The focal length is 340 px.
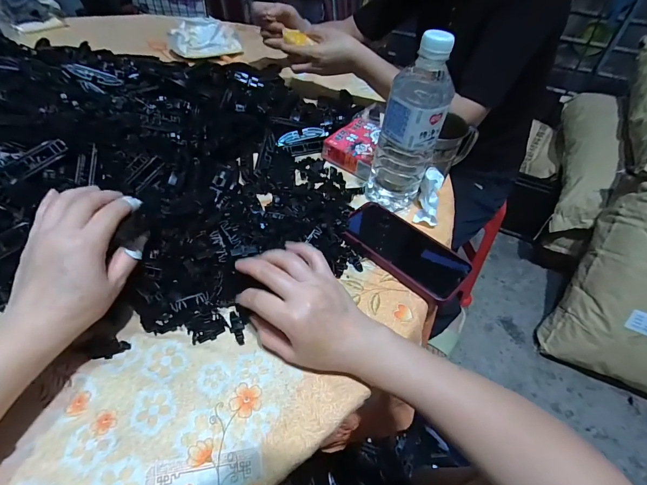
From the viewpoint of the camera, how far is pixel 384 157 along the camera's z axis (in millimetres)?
446

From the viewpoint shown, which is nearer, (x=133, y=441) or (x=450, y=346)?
(x=133, y=441)

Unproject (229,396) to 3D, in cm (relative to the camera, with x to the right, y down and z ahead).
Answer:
(-8.0, 13.3, 29.5)

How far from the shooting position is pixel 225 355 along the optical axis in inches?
12.45

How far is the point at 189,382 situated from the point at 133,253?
122mm

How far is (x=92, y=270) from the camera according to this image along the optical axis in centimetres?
26.4

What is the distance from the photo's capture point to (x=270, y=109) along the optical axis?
56.7cm

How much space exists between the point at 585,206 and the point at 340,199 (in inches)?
46.41

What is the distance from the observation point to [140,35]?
2.713ft

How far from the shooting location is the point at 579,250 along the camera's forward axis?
4.540 feet

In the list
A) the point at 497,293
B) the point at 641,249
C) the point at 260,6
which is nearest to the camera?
the point at 260,6

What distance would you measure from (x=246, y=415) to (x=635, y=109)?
1597 mm

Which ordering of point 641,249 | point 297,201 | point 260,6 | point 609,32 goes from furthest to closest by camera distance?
point 609,32
point 641,249
point 260,6
point 297,201

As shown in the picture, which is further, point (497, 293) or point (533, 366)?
point (497, 293)

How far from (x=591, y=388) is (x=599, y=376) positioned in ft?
0.177

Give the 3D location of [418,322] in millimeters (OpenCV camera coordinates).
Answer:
(100, 84, 360)

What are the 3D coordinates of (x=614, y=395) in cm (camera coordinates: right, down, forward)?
(95.2, 50.2, 112.2)

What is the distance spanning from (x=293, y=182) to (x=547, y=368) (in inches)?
47.56

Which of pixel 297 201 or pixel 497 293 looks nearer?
pixel 297 201

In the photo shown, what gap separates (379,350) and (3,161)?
16.71 inches

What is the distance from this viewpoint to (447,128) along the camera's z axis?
0.473 m

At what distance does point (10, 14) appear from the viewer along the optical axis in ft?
2.535

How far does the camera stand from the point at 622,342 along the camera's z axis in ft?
3.412
